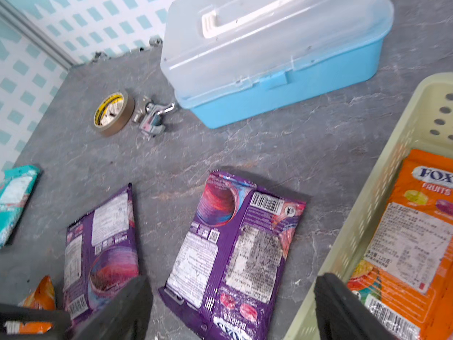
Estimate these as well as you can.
How far is the purple candy bag located at [220, 289] from my fingertips, in millimeters? A rough figure will do. Format: JSON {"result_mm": 181}
